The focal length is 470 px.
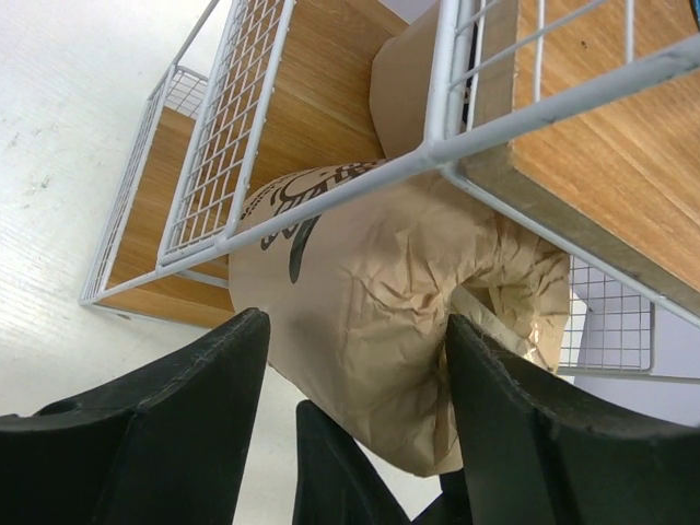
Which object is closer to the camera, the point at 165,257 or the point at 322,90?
the point at 165,257

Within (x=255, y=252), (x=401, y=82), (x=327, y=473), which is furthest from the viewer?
(x=401, y=82)

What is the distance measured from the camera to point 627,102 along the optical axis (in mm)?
102

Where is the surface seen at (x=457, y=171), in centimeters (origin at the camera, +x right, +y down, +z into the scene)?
(1.9, -1.6, 8.3)

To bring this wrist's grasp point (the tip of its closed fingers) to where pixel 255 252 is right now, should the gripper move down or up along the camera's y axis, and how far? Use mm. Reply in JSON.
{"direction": "up", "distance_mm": 23}

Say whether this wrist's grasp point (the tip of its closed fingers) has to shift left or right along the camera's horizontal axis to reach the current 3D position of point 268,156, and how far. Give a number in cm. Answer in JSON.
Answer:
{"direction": "left", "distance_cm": 4.2}

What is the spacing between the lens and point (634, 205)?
0.324ft

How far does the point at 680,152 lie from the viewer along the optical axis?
12.0 centimetres

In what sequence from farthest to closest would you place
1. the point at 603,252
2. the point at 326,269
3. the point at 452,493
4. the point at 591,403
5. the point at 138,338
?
the point at 138,338
the point at 452,493
the point at 326,269
the point at 603,252
the point at 591,403

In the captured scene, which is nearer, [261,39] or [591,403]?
[591,403]

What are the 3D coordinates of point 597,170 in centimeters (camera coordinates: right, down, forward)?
(4.8, -1.8, 9.0)

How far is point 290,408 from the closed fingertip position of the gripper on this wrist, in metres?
0.383

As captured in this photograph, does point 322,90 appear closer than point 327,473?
No

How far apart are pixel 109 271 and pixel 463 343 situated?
0.363m

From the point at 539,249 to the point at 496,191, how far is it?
4.2 cm

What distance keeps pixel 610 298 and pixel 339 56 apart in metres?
0.749

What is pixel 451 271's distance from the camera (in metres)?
0.112

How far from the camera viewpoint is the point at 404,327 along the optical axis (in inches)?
4.31

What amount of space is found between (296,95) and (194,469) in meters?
0.206

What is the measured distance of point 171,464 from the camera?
3.21 inches

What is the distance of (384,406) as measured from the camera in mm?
113

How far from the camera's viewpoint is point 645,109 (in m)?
0.109

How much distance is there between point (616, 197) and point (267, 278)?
114 mm

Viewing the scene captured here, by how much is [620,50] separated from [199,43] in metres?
0.478

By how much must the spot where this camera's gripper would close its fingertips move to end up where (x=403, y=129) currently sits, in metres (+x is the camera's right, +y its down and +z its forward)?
(0.027, -0.090, 0.105)

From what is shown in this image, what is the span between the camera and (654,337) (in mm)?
310

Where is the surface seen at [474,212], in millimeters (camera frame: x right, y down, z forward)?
(30, -12, 114)
